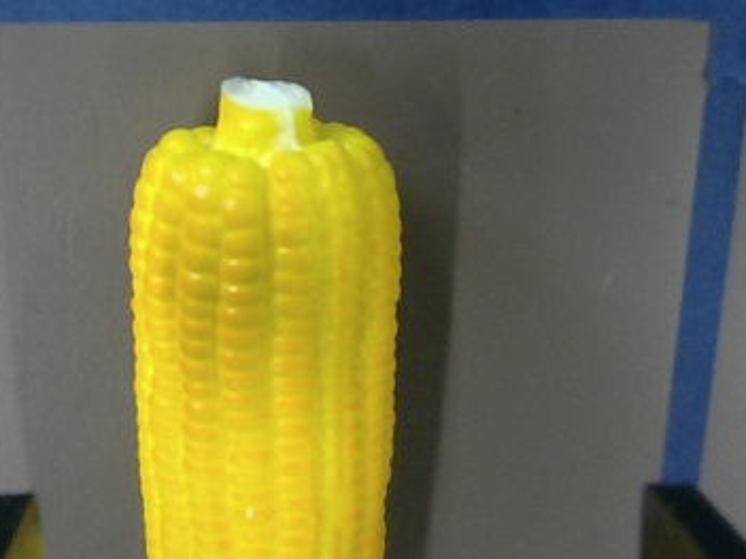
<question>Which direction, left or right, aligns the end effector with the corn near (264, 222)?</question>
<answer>left</answer>
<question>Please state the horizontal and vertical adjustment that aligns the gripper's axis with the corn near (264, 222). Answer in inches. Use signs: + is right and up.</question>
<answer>(-0.4, 1.8)</answer>
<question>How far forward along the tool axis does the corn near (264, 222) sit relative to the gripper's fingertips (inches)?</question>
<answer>0.5</answer>
